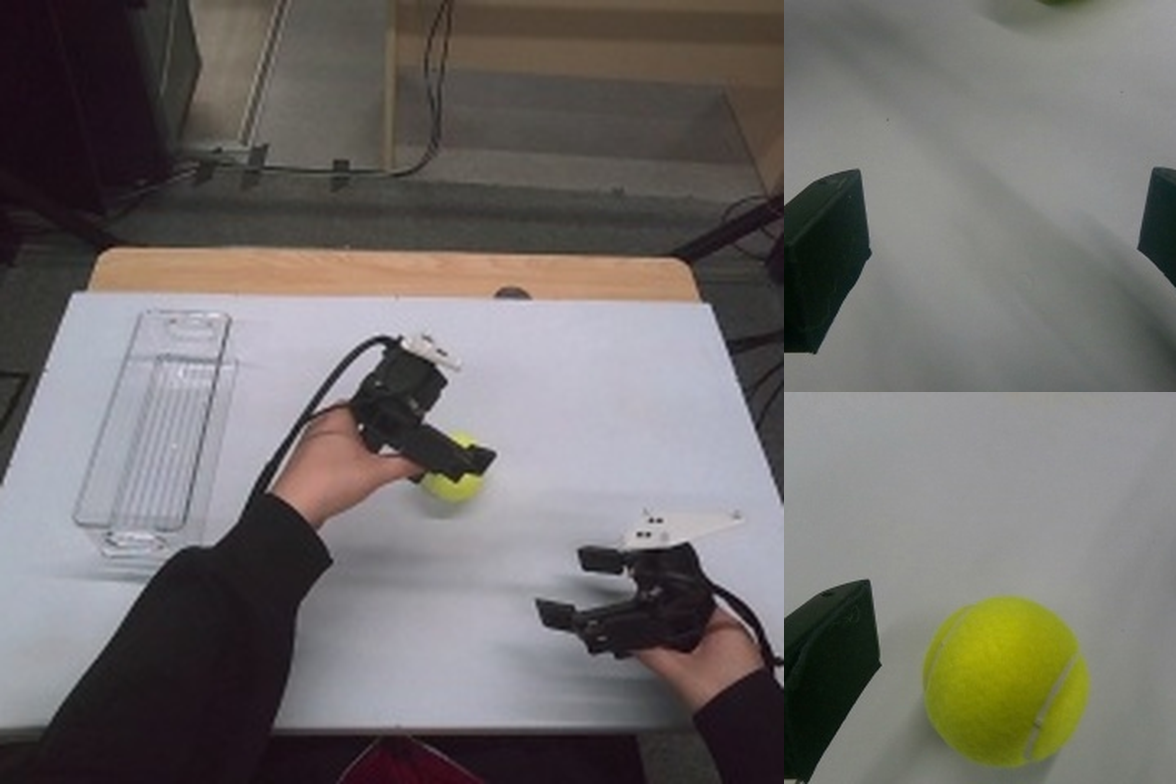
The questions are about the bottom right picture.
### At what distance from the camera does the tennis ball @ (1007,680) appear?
about 11.4 cm

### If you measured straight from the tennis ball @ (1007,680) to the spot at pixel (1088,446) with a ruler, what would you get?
about 21.2 cm

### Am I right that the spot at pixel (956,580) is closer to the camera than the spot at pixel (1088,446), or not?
yes

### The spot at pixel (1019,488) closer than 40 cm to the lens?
yes

